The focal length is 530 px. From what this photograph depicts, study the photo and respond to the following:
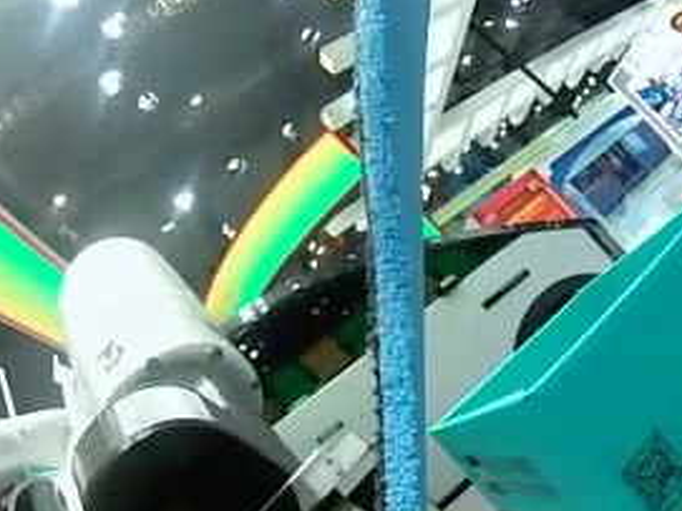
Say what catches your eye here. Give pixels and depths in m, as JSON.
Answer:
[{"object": "insole", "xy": [401, 255], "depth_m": 0.075}]

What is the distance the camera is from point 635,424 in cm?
28.1

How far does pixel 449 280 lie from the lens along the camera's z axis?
9.048 feet

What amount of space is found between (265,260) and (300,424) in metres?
4.55

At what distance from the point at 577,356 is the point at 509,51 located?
8194mm

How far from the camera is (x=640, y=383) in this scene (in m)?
0.29

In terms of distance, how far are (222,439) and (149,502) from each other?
0.114 feet

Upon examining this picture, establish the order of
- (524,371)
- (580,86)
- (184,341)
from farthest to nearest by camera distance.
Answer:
(580,86) → (524,371) → (184,341)

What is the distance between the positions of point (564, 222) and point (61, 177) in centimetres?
562.5

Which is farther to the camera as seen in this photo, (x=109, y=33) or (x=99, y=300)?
(x=109, y=33)

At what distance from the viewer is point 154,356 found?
0.816 ft

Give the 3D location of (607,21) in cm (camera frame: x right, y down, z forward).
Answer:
(401.8, -387.5, 713.8)

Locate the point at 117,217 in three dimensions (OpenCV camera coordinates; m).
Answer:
(-3.005, -0.574, 6.735)

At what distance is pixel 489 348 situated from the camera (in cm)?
262.5

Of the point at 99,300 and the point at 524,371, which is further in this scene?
the point at 524,371

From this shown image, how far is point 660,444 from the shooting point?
0.905 feet

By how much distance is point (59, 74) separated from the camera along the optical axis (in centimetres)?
511.2

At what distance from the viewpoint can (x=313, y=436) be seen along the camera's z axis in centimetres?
243.1
